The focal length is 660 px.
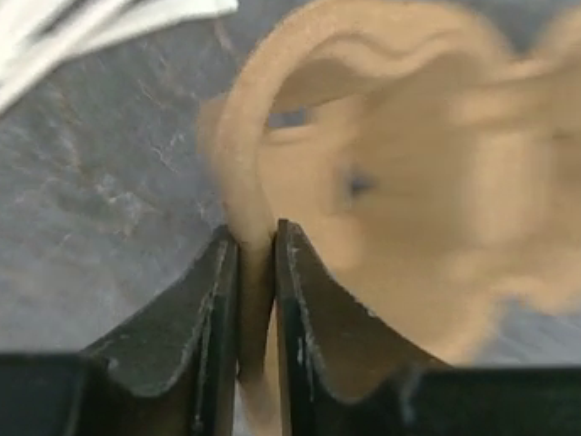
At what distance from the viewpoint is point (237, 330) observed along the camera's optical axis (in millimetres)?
135

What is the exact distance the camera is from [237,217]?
0.13m

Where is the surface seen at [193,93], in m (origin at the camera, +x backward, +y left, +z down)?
(-0.285, 0.043, -0.054)

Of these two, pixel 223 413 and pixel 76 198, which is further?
pixel 76 198

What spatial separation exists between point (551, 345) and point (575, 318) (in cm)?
1.6

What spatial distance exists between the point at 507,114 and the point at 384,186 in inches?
2.10

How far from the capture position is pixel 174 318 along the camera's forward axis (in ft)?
0.30

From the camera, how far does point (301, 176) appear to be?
0.857 feet

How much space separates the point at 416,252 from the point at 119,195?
13.6 cm

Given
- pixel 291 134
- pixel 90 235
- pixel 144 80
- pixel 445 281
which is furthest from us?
pixel 90 235

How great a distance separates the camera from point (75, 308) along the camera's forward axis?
12.37 inches

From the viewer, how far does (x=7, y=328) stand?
0.32 m

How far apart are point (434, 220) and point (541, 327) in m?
0.10

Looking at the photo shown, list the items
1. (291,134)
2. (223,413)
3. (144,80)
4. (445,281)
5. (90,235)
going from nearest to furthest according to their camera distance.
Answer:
(223,413), (445,281), (291,134), (144,80), (90,235)

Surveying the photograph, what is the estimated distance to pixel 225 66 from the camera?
11.08 inches

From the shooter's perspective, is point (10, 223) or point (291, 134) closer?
point (291, 134)

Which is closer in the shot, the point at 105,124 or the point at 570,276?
the point at 570,276

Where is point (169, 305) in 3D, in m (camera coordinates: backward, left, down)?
(-0.098, 0.018, 0.013)

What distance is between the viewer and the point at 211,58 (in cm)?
28.1

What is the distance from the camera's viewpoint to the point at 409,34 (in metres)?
0.15

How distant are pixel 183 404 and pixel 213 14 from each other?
23.6cm

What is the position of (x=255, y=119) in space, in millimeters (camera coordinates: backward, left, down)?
(-128, 7, -19)

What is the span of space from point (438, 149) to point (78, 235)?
0.17 meters
